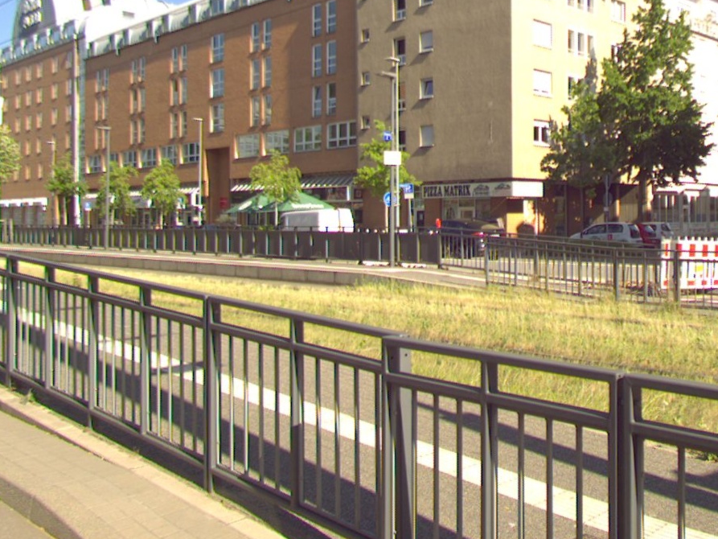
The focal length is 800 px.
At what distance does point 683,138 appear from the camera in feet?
132

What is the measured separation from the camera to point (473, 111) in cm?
4368

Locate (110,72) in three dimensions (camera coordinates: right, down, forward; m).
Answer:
(-23.82, -18.75, 81.16)

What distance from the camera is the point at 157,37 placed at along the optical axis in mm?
73391

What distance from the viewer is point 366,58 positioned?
1990 inches

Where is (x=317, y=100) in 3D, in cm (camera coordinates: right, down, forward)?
(-293, -1192, 5887)

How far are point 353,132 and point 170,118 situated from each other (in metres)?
21.3

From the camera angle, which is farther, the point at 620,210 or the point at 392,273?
the point at 620,210

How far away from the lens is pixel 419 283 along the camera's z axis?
51.9 feet

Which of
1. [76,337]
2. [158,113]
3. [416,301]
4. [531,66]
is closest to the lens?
[76,337]

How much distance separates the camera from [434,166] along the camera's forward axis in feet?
152

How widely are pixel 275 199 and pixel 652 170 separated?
2202cm

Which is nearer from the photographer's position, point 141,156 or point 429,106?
point 429,106

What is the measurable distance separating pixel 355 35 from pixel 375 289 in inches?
1497

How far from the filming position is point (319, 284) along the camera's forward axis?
18208 millimetres

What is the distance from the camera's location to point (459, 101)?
44411 millimetres

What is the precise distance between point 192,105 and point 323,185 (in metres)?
19.3

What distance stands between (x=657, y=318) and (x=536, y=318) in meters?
1.78

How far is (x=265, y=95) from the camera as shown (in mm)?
60589

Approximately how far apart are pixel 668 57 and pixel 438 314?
36.1m

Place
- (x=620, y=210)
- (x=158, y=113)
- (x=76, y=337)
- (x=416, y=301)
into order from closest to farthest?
1. (x=76, y=337)
2. (x=416, y=301)
3. (x=620, y=210)
4. (x=158, y=113)

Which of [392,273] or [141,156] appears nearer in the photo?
[392,273]

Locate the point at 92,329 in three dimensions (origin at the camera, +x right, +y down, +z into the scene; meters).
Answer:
(-2.72, 0.59, 8.98)
